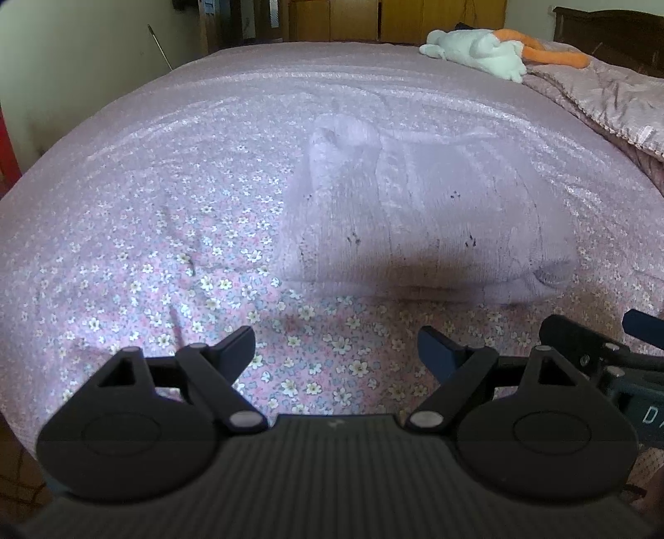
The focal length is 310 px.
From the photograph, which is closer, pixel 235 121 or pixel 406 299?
pixel 406 299

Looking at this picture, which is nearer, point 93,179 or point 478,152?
point 478,152

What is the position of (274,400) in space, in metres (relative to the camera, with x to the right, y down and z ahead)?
(-0.034, 0.079, 0.156)

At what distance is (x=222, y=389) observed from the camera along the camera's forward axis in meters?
0.070

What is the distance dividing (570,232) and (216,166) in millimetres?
346

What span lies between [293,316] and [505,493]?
0.169 m

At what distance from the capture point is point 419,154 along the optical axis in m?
0.246

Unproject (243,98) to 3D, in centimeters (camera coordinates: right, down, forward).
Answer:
(-17.6, -30.1, 51.5)

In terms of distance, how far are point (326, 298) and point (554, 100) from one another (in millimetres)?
1029

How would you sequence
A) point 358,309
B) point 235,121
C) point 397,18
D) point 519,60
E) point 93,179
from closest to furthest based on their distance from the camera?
point 358,309, point 93,179, point 235,121, point 519,60, point 397,18

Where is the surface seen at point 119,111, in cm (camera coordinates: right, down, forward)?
(-53.5, -35.8, 56.2)

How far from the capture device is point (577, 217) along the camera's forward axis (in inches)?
10.99

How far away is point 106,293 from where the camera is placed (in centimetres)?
18.8

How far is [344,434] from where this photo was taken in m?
0.055

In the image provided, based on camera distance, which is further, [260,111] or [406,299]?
[260,111]

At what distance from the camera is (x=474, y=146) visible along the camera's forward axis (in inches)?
9.57

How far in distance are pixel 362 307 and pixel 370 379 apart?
0.050 m

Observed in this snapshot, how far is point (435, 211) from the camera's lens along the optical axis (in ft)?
0.617

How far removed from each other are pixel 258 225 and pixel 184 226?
7.0 cm

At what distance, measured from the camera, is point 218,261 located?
0.221 meters

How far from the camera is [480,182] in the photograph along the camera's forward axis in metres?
0.204

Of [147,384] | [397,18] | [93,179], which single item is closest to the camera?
[147,384]

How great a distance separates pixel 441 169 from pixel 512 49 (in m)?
1.062
